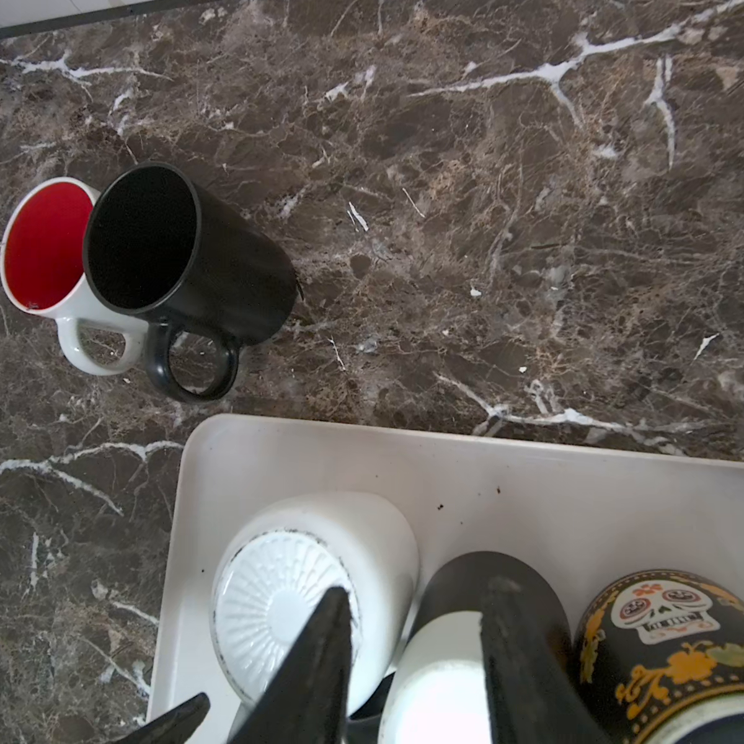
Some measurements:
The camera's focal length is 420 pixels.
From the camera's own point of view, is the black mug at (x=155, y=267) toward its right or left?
left
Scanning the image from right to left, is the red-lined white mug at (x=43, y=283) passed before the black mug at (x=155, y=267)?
no
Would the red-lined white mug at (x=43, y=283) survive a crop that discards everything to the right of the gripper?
yes
